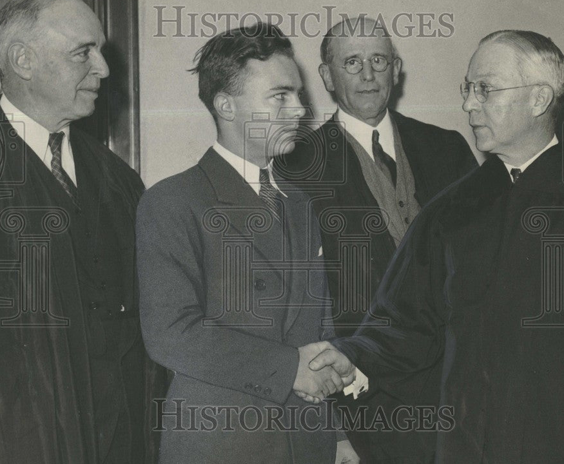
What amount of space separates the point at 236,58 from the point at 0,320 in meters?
1.67

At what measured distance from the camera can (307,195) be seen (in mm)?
3974

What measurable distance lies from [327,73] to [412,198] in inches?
28.1

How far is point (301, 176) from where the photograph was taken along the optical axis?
157 inches

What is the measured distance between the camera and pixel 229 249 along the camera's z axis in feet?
12.8

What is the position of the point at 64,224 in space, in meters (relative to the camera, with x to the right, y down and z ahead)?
(-1.03, -0.04, 3.99)

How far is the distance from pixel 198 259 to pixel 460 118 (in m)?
1.39

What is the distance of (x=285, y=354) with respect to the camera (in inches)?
152

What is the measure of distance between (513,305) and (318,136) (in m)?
1.19

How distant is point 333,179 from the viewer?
397 centimetres

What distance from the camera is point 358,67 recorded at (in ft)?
13.0

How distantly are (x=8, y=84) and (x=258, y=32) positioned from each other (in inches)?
47.5

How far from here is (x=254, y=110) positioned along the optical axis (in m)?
3.93

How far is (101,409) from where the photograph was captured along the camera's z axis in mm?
3992

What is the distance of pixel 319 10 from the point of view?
157 inches

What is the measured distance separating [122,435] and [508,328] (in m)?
1.88

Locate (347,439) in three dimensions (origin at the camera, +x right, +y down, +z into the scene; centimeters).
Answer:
(31, 98, 399)

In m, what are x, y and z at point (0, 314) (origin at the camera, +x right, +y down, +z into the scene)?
(-1.33, 0.39, 4.03)
